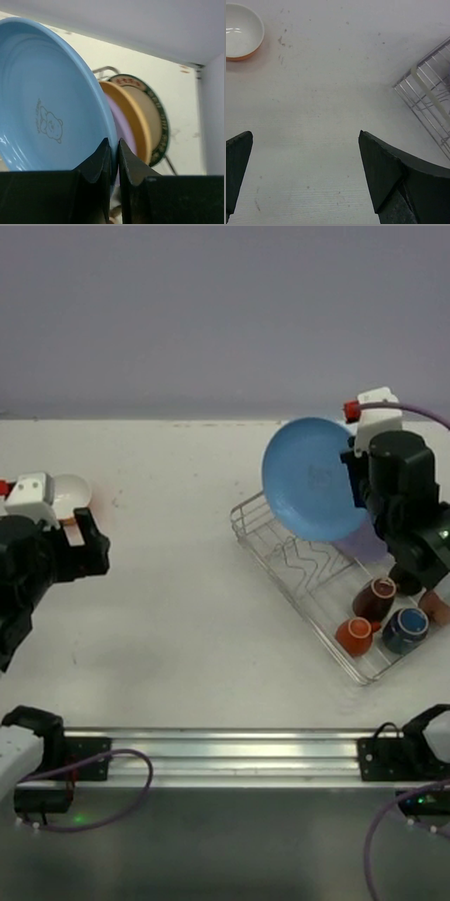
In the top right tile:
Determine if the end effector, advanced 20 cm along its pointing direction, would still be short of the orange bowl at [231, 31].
Yes.
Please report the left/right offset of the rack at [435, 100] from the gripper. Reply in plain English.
The sideways correction needed to align the end effector with the rack at [435, 100] is 23.2 cm to the right.
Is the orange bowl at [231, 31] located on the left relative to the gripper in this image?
Yes.
